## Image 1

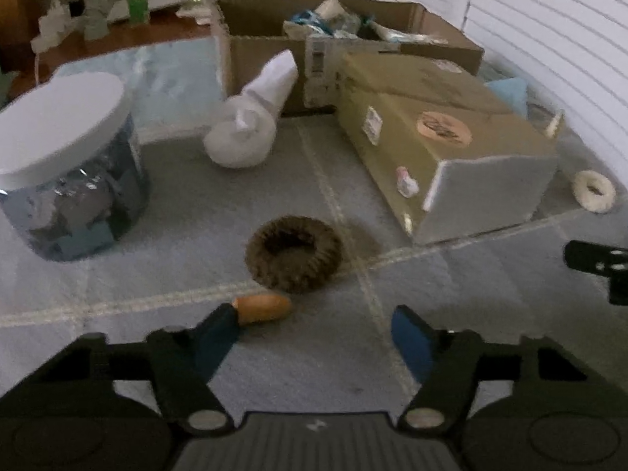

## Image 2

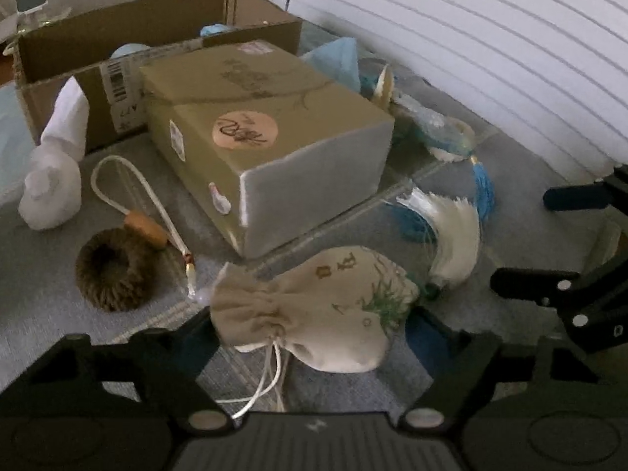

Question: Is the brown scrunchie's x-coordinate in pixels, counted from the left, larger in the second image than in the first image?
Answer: no

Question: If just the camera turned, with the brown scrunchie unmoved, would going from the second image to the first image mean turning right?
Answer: no

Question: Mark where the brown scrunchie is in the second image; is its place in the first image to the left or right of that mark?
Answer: right

